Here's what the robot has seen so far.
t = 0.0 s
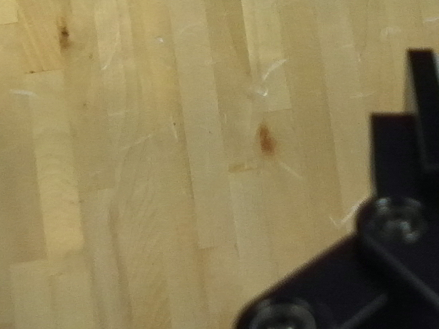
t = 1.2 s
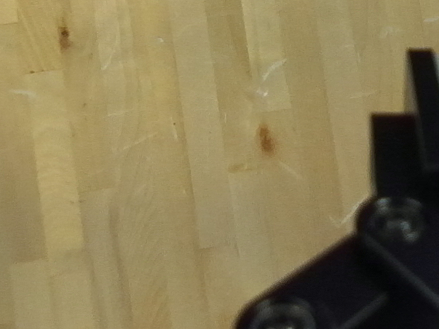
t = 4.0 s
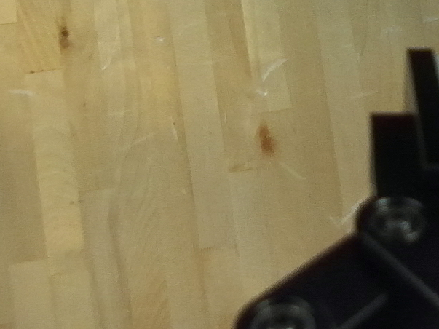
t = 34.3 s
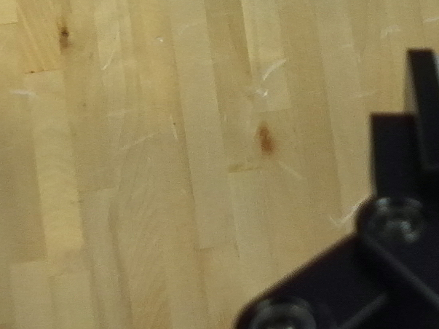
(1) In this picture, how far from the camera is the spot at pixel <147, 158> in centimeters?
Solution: About 60.9 centimetres.
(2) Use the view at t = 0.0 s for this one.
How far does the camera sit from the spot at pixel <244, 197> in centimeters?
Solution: About 60.4 centimetres.
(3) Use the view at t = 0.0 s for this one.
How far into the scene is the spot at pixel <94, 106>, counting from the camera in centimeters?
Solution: About 60.9 centimetres.
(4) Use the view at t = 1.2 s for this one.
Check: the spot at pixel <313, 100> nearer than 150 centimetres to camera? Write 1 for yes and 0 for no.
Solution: 1
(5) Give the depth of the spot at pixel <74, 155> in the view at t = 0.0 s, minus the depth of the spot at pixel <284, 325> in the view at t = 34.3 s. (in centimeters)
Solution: 50.7 centimetres.
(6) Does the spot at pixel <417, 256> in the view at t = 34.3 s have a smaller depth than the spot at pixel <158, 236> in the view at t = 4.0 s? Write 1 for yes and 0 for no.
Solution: 1
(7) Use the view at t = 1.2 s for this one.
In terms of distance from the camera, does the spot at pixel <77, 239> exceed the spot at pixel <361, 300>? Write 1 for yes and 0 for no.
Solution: 1
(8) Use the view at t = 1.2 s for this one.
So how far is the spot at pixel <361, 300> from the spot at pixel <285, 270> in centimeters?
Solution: About 50.1 centimetres.
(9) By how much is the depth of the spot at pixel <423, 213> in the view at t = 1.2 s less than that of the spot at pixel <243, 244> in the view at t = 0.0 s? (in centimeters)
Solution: 49.3 centimetres.
